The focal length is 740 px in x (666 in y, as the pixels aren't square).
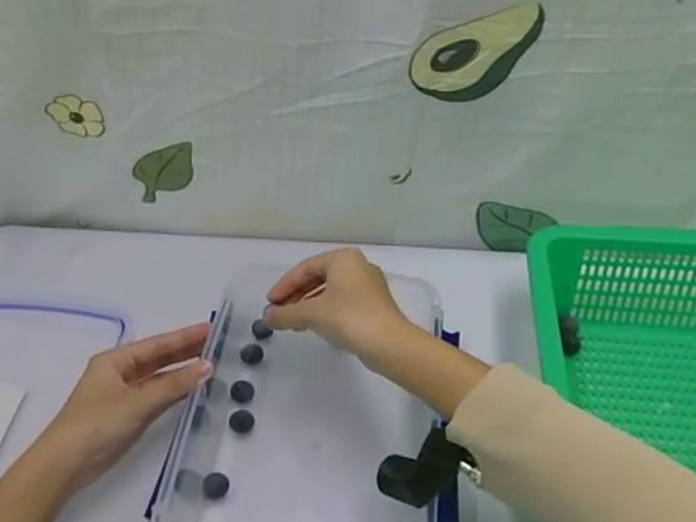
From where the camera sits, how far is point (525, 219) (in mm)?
726

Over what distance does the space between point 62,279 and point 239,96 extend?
0.27 metres

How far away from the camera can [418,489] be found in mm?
457

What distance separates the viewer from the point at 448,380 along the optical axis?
46.0 cm

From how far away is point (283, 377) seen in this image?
650mm

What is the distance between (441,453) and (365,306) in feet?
0.35

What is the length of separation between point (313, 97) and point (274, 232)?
0.20 meters

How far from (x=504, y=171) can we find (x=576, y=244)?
9.3 centimetres

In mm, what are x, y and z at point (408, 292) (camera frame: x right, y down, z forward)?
(47, 26, 601)

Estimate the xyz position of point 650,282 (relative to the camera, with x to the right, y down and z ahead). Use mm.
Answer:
(254, 18, 653)

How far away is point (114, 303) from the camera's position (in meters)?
0.69

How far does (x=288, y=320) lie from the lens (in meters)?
0.54

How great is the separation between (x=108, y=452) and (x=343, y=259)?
0.21 metres

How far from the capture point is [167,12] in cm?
56.3

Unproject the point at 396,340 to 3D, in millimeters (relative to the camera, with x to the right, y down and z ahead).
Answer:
(29, 53, 472)

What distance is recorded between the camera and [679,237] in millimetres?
632

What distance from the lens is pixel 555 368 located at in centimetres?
55.2
